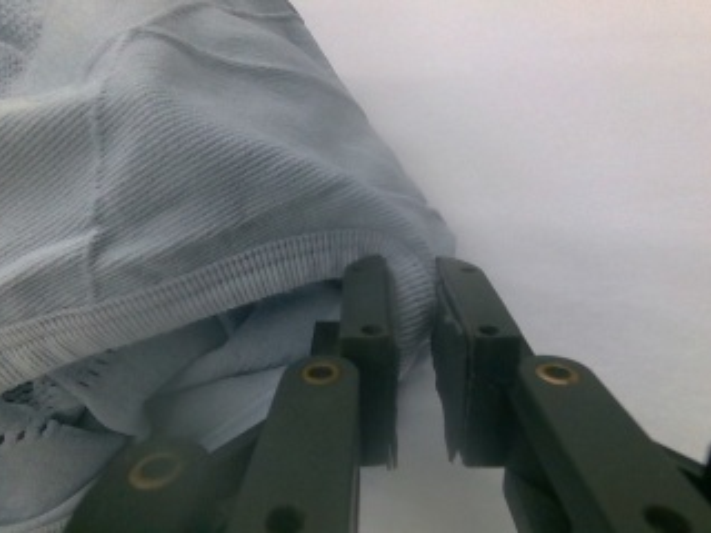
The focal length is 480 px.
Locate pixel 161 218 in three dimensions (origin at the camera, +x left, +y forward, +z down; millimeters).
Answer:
(35, 88, -9)

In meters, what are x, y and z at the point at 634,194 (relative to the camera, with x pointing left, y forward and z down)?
(-0.099, 0.169, -0.026)

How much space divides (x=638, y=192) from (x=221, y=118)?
0.15 m

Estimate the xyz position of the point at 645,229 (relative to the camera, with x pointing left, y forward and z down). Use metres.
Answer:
(-0.097, 0.158, -0.012)

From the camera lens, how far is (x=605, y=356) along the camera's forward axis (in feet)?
0.45

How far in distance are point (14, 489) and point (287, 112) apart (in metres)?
0.10

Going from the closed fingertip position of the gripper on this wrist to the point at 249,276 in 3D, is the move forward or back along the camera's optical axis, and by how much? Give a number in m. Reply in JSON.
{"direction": "back", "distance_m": 0.018}

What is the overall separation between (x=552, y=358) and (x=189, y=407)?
8.3 centimetres

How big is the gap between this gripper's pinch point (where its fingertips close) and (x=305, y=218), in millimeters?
30

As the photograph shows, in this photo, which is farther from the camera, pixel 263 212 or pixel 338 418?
pixel 263 212

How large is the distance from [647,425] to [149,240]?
0.411 ft

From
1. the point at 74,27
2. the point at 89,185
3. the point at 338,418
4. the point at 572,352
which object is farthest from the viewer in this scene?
the point at 572,352

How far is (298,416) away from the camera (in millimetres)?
61

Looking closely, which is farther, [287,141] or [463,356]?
[287,141]

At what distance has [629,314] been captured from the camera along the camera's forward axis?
142mm

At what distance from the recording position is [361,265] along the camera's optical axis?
0.10 m

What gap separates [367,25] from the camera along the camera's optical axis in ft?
1.02

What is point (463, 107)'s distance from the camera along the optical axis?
0.23m

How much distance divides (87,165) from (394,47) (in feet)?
0.77

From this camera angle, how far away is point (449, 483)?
12.7 centimetres

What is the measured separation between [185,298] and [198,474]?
4.0 cm

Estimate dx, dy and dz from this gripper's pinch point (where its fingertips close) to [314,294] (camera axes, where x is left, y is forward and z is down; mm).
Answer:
(22, 11, 1)

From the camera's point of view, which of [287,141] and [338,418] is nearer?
[338,418]

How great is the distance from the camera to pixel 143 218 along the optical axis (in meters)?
0.09

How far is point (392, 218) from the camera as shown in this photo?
0.362ft

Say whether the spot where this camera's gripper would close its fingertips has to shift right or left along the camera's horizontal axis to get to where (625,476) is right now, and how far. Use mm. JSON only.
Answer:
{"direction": "right", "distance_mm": 18}

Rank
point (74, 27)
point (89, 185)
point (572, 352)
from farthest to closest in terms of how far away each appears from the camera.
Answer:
point (572, 352) > point (74, 27) > point (89, 185)
